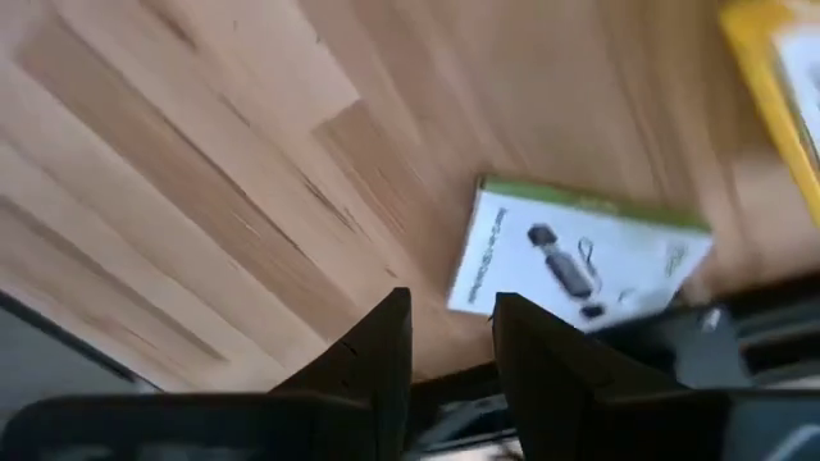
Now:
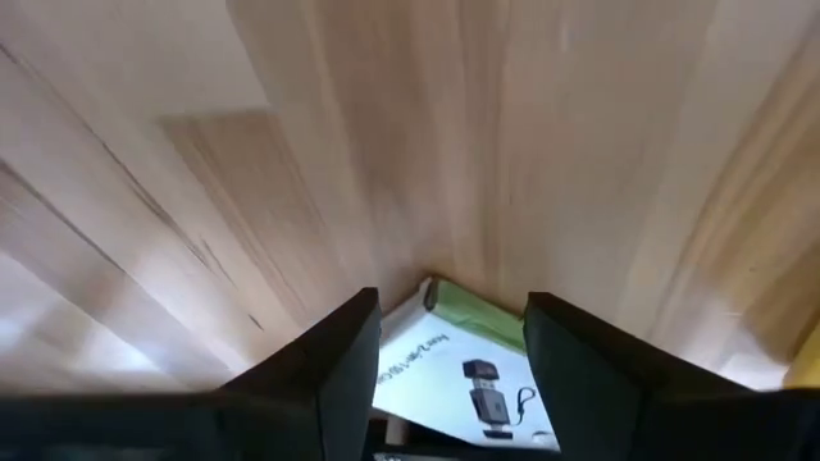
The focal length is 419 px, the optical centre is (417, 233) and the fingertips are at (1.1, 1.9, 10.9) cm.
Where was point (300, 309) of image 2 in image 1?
[415, 247]
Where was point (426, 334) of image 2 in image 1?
[491, 213]
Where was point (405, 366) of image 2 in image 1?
[491, 252]
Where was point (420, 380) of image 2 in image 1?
[506, 263]
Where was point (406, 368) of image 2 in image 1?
[492, 253]
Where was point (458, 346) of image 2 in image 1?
[517, 217]
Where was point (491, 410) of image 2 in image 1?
[572, 279]
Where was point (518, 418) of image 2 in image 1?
[596, 281]
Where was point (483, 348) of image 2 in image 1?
[534, 212]
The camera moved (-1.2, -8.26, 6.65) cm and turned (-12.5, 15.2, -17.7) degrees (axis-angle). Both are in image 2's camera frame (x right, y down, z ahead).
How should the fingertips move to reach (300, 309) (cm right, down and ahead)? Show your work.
In image 1: (415, 247)
Lens distortion: small
Corrected for the turn = (415, 247) rotated by (12.5, -15.2, 17.7) degrees = (312, 135)
Parallax in y = 135 - 309 = -174 px
Pixels from centre = 135 - 233 = -98 px
Depth = (focal length · move down - pixels from centre · move ahead) / parallax = (419 · (-8.26) - (-98) · 6.65) / (-174) = (-3460.94 - (-651.7)) / (-174) = -2809.24 / (-174) = 16.1 cm
Right of the camera = (x - centre x) · depth / focal length = (300 - 417) · 16.1 / 419 = -4.5 cm
Down from the camera = (y - centre y) · depth / focal length = (309 - 233) · 16.1 / 419 = 2.9 cm
Offset = (right, down, depth) - fingertips = (-4.5, 2.9, 16.1) - (1.1, 1.9, 10.9) = (-5.6, 1.0, 5.2) cm
Between the fingers? no
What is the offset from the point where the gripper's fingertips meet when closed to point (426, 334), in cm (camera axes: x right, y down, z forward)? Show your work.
In image 1: (491, 213)
Lens distortion: small
Corrected for the turn = (491, 213) rotated by (12.5, -15.2, 17.7) degrees = (398, 128)
Parallax in y = 128 - 334 = -206 px
Pixels from centre = 128 - 233 = -105 px
Depth = (focal length · move down - pixels from centre · move ahead) / parallax = (419 · (-8.26) - (-105) · 6.65) / (-206) = (-3460.94 - (-698.25)) / (-206) = -2762.69 / (-206) = 13.4 cm
Right of the camera = (x - centre x) · depth / focal length = (426 - 417) · 13.4 / 419 = 0.3 cm
Down from the camera = (y - centre y) · depth / focal length = (334 - 233) · 13.4 / 419 = 3.2 cm
Offset = (right, down, depth) - fingertips = (0.3, 3.2, 13.4) - (1.1, 1.9, 10.9) = (-0.8, 1.3, 2.5) cm
Between the fingers? no
